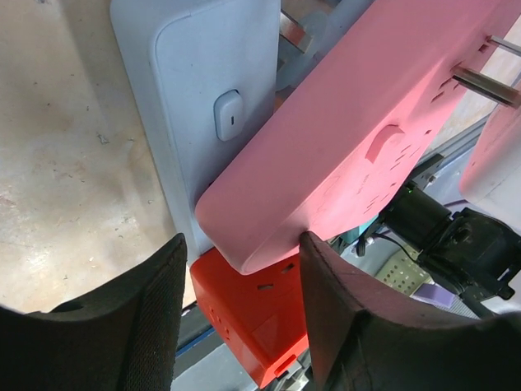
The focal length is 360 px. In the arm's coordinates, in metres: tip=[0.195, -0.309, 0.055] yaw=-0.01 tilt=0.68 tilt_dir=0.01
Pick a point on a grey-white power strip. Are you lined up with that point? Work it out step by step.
Grey-white power strip: at (202, 95)
Where the gripper would land if lowered straight down: (244, 239)
Offset right in the image ≈ -0.006 m
Offset up in the image ≈ 0.065 m
Image right, in the arm's axes = (cos(yaw), sin(yaw)) = (cos(-0.01), sin(-0.01)) = (1.000, -0.010)
Image up, in the arm's axes = (-sin(yaw), cos(yaw)) = (0.010, 1.000)
Move = offset right · image right + offset up · image up = -0.006 · (1.000, -0.010) + 0.065 · (0.010, 1.000) = (-0.005, 0.065) m
New position = tip + move = (0.195, -0.309) + (-0.005, 0.065) = (0.190, -0.244) m
Length of the move = √((-0.005)² + 0.065²) = 0.065 m
Lined up (within 0.02 m)? 0.065 ≥ 0.02, so no
